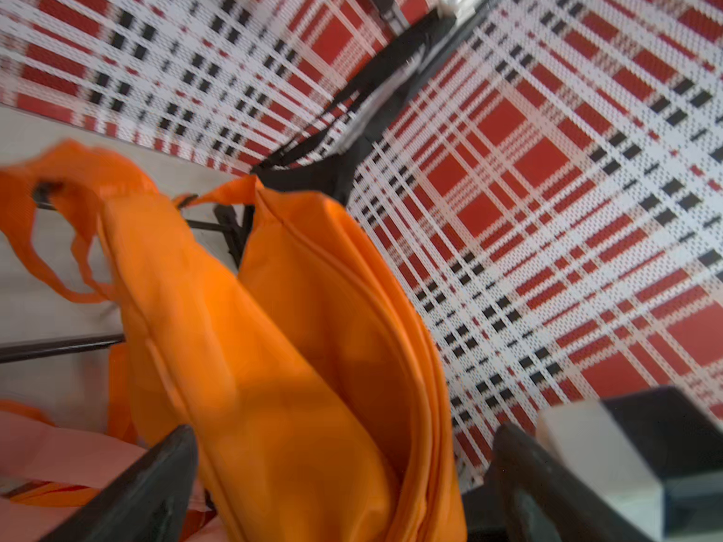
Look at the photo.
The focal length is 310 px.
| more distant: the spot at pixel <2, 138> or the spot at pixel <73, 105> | spot at pixel <73, 105> |
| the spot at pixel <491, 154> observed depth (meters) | 0.671 |
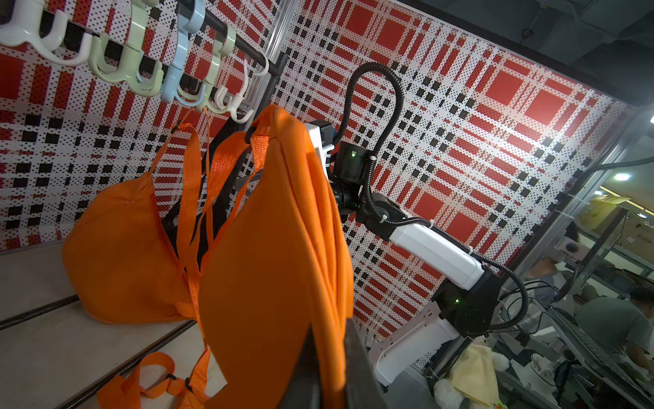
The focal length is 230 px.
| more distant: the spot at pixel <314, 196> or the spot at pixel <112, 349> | spot at pixel <112, 349> |
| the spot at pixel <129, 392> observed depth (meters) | 0.371 |
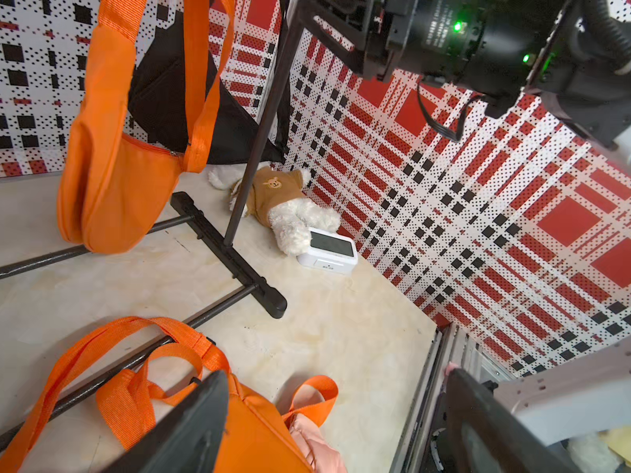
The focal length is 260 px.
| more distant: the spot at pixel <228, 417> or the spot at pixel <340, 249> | spot at pixel <340, 249> |
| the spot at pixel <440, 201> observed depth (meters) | 0.590 |
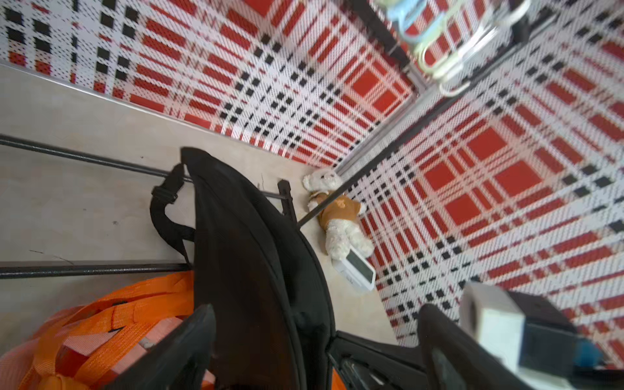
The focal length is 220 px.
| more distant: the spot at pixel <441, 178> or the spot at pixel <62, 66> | spot at pixel <441, 178> |
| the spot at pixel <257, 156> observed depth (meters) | 0.692 |
